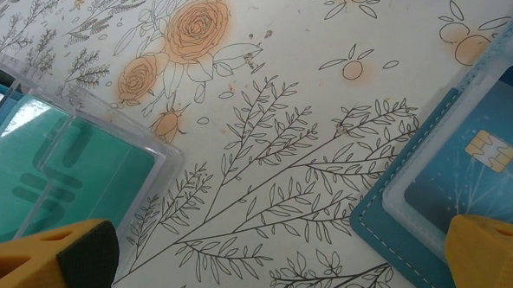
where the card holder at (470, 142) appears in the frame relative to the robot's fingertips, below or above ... above
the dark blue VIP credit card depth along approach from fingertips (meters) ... 0.013
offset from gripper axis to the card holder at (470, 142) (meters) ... right: 0.058, up: 0.018
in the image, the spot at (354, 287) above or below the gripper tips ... below
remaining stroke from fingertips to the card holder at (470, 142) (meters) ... 0.021
